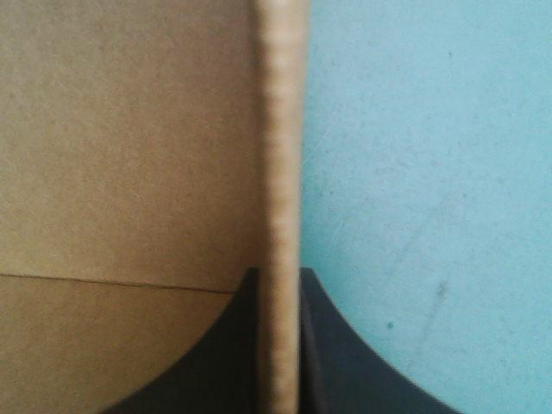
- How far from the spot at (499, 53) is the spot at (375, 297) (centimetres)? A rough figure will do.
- Roughly 17 centimetres in a straight line.
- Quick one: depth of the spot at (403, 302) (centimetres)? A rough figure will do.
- Depth: 27 centimetres.
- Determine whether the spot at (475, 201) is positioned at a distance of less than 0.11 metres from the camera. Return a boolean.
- false
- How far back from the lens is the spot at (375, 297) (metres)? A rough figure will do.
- About 0.27 metres.
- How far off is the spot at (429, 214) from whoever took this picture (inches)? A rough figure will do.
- It's roughly 11 inches from the lens.
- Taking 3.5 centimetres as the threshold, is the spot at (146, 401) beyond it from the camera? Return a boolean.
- true
